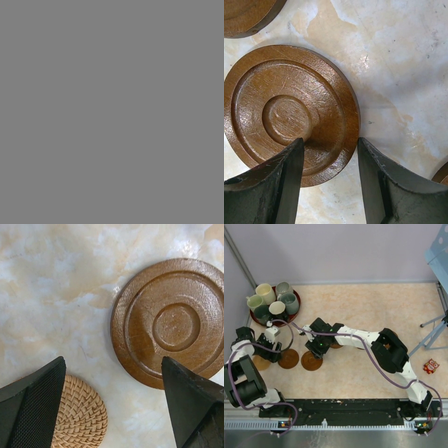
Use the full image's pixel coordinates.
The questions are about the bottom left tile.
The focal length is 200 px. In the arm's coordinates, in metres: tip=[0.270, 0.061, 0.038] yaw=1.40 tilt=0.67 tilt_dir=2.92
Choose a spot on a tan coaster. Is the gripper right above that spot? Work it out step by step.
Tan coaster: pixel (82, 413)
Spot straight below the gripper: (112, 352)
Error right in the picture ≈ -0.027 m
Error up in the picture ≈ -0.055 m
Picture right, in the arm's axes = (cos(yaw), sin(yaw)) = (cos(1.40), sin(1.40)) = (0.170, 0.985)
Picture up, in the arm's axes = (-sin(yaw), cos(yaw)) = (-0.985, 0.170)
Move = error right × picture right + error up × picture up = -0.027 × (0.170, 0.985) + (-0.055) × (-0.985, 0.170) = (0.050, -0.036) m
New position = tip + move = (0.270, 0.061) + (0.050, -0.036) = (0.320, 0.025) m
Length of the move = √(0.050² + (-0.036)²) = 0.062 m
Lined up (within 0.02 m)? 0.062 ≥ 0.02, so no
